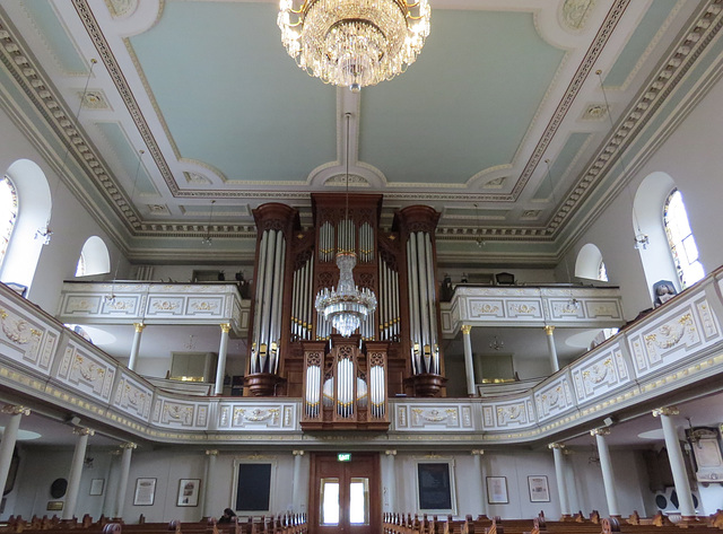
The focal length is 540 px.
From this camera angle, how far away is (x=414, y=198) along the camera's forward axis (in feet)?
55.7

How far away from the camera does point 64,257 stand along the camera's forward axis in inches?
556

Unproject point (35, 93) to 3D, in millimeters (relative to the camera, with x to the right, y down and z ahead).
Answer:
(-7134, -3808, 11859)

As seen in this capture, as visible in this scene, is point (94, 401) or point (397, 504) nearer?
point (94, 401)

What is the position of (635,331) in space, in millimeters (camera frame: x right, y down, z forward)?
(4480, 1053, 8859)

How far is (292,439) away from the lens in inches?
515

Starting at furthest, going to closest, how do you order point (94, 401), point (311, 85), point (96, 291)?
1. point (96, 291)
2. point (311, 85)
3. point (94, 401)

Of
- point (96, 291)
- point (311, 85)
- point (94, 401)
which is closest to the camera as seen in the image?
point (94, 401)

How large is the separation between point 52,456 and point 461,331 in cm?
1106

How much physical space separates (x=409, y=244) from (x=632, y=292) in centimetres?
620

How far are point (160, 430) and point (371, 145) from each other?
8747mm

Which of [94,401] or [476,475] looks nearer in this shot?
[94,401]

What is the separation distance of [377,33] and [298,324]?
9728 mm

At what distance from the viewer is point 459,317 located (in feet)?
49.0

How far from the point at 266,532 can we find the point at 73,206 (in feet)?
35.8

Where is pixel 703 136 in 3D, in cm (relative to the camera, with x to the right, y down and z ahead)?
(680, -261, 1079)

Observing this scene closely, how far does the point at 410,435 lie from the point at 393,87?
8257mm

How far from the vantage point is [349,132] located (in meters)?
13.8

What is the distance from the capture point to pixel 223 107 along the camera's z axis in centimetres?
1293

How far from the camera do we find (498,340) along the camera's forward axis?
16.7 meters

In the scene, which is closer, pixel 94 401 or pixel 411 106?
pixel 94 401

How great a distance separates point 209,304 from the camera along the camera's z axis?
588 inches

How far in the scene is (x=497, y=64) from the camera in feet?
38.5
